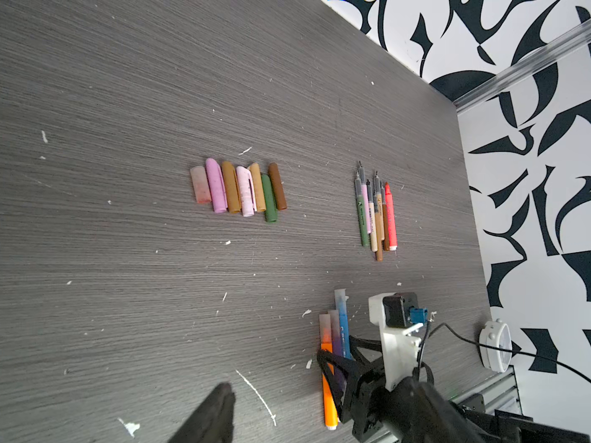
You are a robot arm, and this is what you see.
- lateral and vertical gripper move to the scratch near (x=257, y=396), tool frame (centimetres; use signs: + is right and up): [-7, -20]
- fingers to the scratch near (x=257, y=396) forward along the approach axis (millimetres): 149
